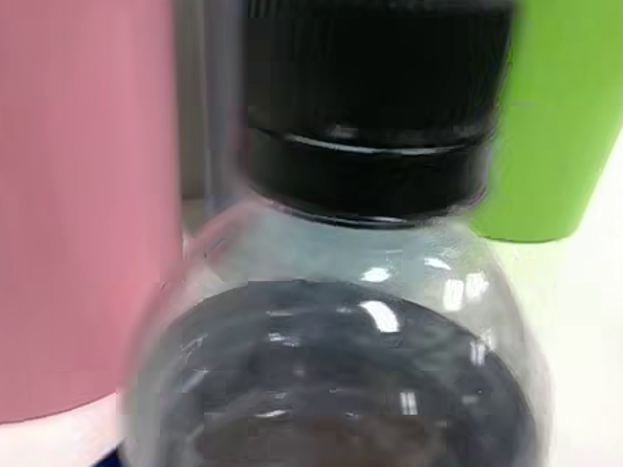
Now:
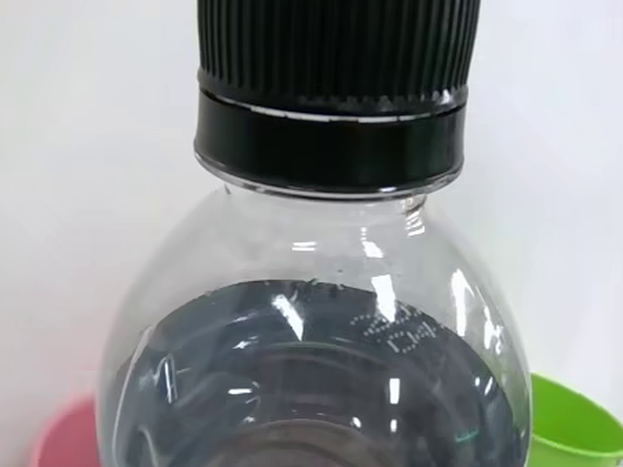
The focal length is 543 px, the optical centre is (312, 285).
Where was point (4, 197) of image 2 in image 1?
out of view
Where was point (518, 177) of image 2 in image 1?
out of view
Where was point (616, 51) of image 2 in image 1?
out of view
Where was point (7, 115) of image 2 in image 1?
out of view
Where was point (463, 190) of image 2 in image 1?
out of view
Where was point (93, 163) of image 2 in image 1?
out of view
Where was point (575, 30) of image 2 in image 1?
out of view
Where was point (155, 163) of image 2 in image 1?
out of view
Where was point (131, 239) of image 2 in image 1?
out of view
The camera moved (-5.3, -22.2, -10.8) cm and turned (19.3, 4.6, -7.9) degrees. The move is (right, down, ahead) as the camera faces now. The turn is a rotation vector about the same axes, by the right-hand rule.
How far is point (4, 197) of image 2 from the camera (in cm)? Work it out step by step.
Same point in image 1: out of view, so can't triangulate
Depth ≈ 30.6 cm
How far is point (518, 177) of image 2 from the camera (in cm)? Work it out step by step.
Same point in image 1: out of view, so can't triangulate
Depth ≈ 51.2 cm
